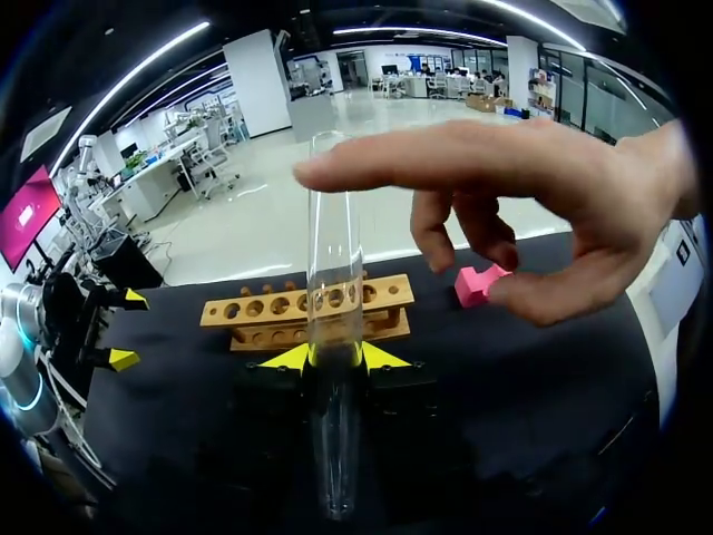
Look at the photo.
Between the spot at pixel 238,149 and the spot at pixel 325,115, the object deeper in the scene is the spot at pixel 238,149.
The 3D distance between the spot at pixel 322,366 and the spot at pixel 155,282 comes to 217cm.
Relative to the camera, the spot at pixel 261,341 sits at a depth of 29cm.
